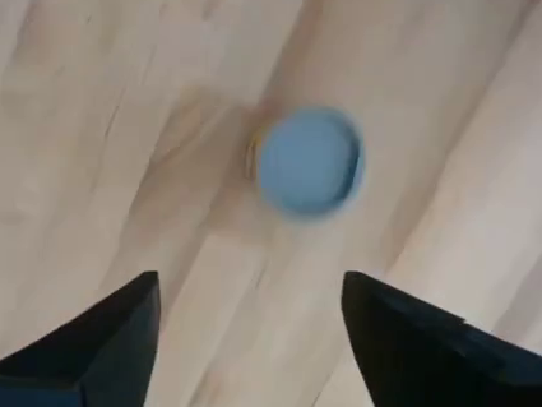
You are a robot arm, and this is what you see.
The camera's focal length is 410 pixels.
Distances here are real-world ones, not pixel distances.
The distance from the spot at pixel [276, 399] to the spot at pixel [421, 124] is 0.22 metres.
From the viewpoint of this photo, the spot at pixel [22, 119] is 0.22 metres away.
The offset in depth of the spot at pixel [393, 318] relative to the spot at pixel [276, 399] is -0.22 metres.
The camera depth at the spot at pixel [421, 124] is 0.28 metres.
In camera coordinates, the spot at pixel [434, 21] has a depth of 0.27 metres.
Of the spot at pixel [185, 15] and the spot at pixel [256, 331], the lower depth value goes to the spot at pixel [185, 15].
